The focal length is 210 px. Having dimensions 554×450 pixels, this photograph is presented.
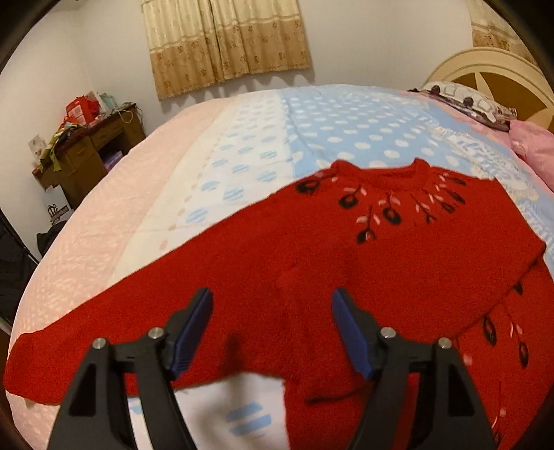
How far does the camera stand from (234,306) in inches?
6.05

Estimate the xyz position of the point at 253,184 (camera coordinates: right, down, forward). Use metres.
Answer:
(-0.025, -0.072, 0.291)

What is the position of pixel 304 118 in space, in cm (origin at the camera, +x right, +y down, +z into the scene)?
(8.6, -30.4, 48.3)

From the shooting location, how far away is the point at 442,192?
0.710 feet

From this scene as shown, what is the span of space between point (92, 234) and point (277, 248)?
31.6 centimetres

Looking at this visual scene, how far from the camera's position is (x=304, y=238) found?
0.631 feet

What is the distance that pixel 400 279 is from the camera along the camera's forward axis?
14.6cm

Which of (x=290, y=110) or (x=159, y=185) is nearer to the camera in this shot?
(x=159, y=185)

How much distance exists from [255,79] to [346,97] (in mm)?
1448

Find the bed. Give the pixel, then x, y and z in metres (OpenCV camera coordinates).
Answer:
(242, 132), at (-0.069, -0.251, 0.464)

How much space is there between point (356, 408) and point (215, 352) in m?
0.102

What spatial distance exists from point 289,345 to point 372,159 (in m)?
0.303

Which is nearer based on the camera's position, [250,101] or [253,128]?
[253,128]

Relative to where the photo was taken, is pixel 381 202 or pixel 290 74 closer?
pixel 381 202

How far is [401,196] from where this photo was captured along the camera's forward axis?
222 mm

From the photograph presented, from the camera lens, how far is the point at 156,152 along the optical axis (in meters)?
0.488

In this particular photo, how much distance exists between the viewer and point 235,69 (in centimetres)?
148.5

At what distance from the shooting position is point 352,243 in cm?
17.8
